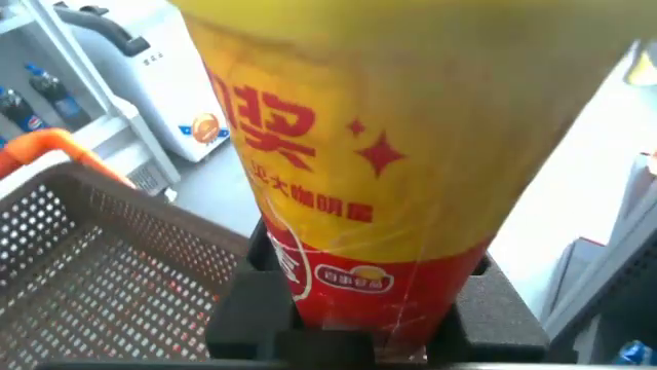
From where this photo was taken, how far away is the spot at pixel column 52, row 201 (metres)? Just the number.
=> 0.409
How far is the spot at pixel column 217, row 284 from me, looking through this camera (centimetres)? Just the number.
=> 34.8
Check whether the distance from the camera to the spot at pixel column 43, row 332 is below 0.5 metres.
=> Yes.
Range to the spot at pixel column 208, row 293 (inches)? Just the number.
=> 14.1
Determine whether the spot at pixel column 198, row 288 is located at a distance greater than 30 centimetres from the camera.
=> Yes.
